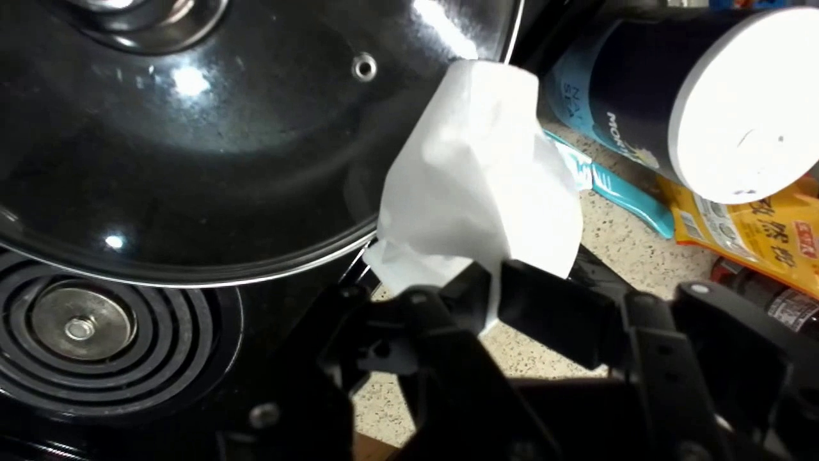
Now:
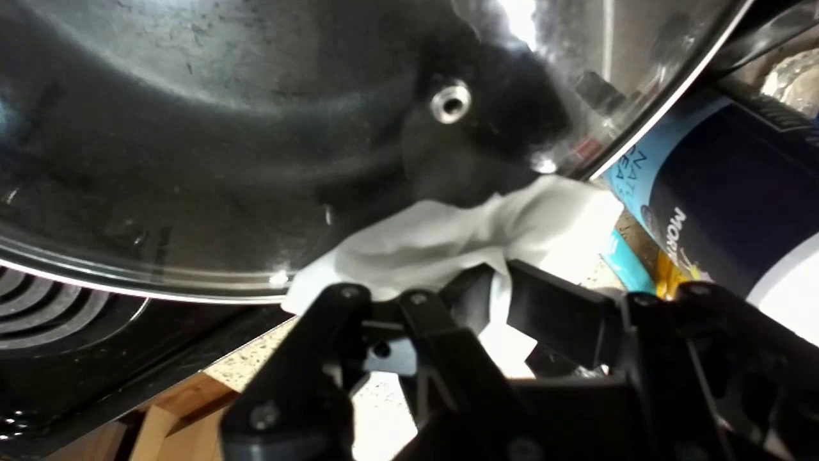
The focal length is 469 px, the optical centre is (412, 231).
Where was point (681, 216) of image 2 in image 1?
[612, 117]
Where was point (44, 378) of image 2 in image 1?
[184, 430]
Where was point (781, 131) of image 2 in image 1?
[657, 22]
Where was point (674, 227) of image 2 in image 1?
[613, 128]
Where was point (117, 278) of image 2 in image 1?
[206, 276]
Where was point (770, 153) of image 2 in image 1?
[651, 40]
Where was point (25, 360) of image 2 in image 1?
[166, 416]
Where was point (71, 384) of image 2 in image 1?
[205, 431]
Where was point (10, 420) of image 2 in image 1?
out of view
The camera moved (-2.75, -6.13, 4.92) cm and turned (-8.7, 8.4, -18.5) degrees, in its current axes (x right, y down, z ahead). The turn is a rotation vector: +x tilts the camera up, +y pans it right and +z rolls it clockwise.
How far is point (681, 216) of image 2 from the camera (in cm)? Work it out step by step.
In image 1: (612, 117)
Lens distortion: small
Without the rotation = (612, 117) rotated by (8.7, -8.4, 18.5) degrees = (578, 107)
Disparity in y = 107 − 216 = -109 px
Pixels from centre = 107 − 231 = -124 px
Depth = (focal length × move down − pixels from centre × move ahead) ÷ disparity = (469 × (-6.13) − (-124) × 4.92) ÷ (-109) = (-2874.97 − (-610.08)) ÷ (-109) = -2264.89 ÷ (-109) = 20.8 cm
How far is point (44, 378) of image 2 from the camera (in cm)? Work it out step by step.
In image 1: (184, 430)
Lens distortion: small
Without the rotation = (184, 430) rotated by (8.7, -8.4, 18.5) degrees = (60, 270)
Disparity in y = 270 − 378 = -108 px
Pixels from centre = 270 − 231 = 39 px
Depth = (focal length × move down − pixels from centre × move ahead) ÷ disparity = (469 × (-6.13) − 39 × 4.92) ÷ (-108) = (-2874.97 − 191.88) ÷ (-108) = -3066.85 ÷ (-108) = 28.4 cm
